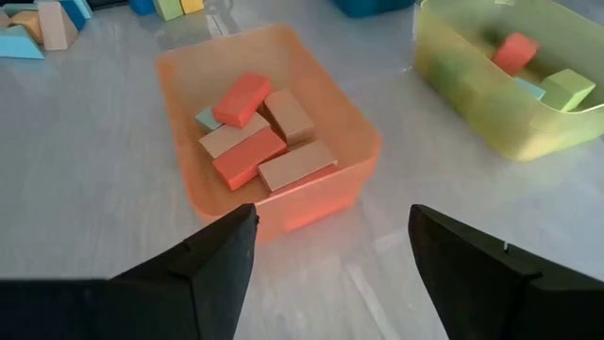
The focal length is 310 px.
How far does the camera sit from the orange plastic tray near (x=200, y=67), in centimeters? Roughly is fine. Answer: Somewhere near 29 cm.
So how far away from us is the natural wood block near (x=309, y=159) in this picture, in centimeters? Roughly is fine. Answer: That's 26 cm.
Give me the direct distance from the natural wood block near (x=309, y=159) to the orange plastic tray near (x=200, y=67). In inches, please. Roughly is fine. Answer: Estimated: 5 in.
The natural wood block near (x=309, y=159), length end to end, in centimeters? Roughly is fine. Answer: 6 cm.
